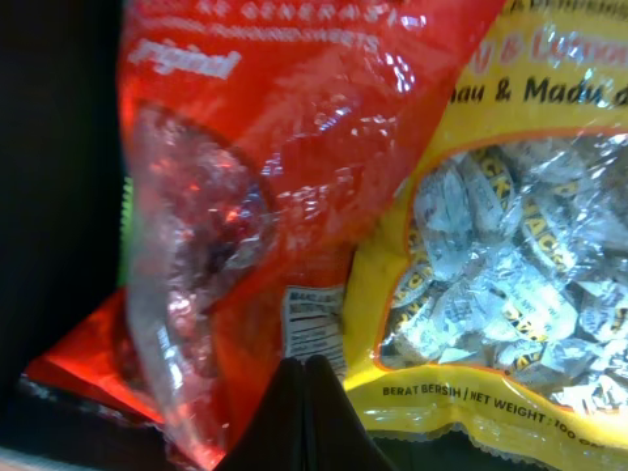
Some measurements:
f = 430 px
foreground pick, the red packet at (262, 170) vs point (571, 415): The red packet at (262, 170)
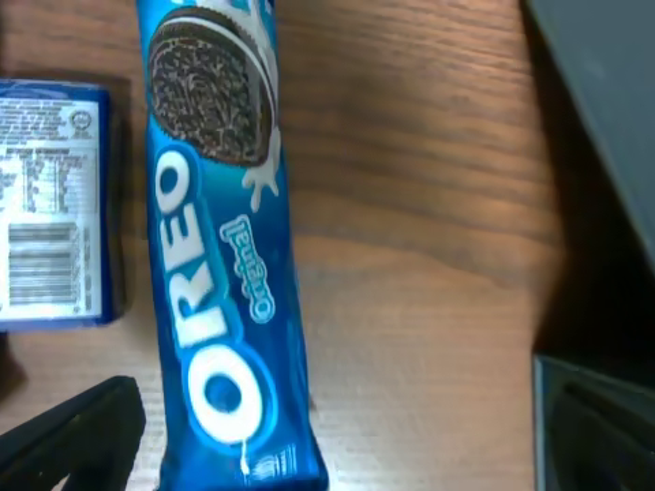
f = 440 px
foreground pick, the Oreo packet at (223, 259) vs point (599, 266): The Oreo packet at (223, 259)
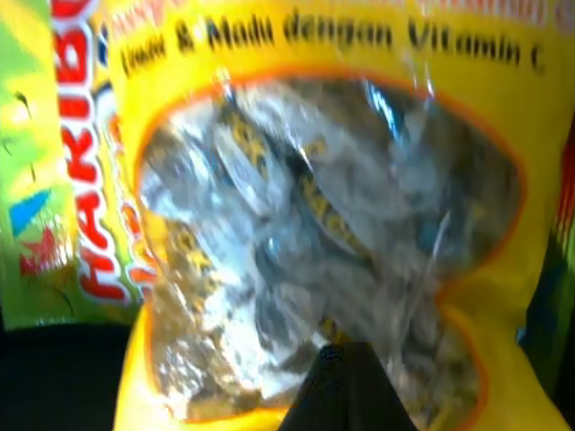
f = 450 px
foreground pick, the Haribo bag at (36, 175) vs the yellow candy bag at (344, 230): The yellow candy bag
